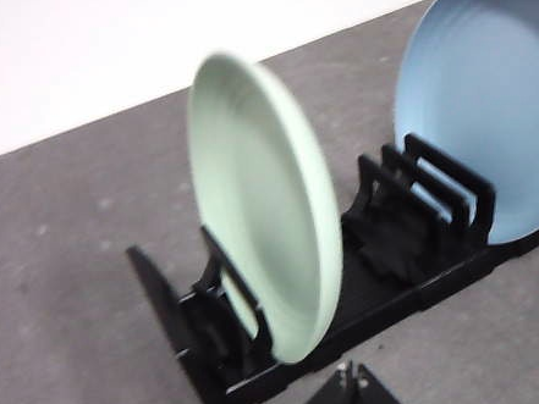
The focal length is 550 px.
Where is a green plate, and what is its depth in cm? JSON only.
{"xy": [263, 184], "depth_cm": 38.7}
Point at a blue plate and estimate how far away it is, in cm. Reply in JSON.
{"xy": [505, 76], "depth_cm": 43.0}
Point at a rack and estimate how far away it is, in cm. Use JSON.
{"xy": [410, 255], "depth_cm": 42.9}
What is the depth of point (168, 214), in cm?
55.8
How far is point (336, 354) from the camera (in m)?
0.396
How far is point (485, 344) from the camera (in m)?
0.388
